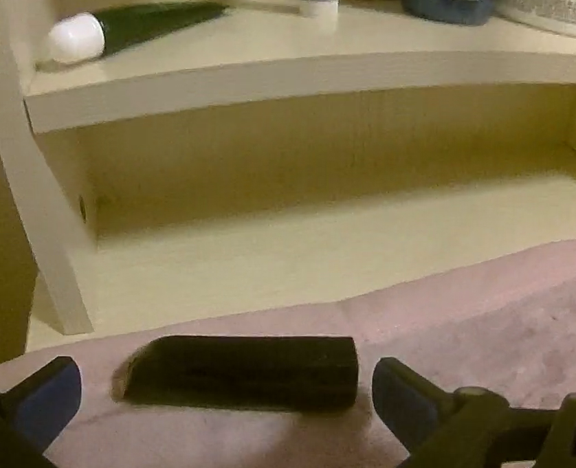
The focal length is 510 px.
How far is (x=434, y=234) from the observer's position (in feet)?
0.80

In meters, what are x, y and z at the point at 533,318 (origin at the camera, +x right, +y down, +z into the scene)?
(0.099, 0.033, 0.189)

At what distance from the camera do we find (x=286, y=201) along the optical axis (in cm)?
26.2

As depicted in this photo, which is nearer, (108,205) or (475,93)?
(108,205)

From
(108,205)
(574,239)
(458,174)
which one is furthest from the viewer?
(458,174)

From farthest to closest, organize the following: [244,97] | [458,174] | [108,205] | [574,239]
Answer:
[458,174] > [108,205] > [574,239] > [244,97]

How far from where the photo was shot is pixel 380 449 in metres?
0.15

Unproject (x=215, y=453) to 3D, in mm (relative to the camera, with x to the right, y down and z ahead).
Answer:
(-21, 66, 142)

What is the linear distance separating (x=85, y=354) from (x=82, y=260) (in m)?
0.04

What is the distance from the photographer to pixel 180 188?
0.880ft

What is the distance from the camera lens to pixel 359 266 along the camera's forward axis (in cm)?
22.5

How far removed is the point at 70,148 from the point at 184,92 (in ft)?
0.25

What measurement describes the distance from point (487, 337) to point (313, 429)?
3.02 inches

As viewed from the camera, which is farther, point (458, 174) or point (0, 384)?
point (458, 174)

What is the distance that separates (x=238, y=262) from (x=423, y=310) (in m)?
0.08

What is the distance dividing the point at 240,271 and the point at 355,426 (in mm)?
92

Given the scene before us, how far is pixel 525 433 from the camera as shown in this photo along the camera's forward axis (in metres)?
0.08

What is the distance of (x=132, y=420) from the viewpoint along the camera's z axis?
14.9 centimetres

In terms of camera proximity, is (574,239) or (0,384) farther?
(574,239)

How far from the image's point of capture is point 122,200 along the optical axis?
260 millimetres

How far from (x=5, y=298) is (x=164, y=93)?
0.23 m

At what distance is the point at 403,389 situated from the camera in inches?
4.72

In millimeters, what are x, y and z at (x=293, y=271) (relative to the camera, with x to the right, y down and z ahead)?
(3, 16, 222)
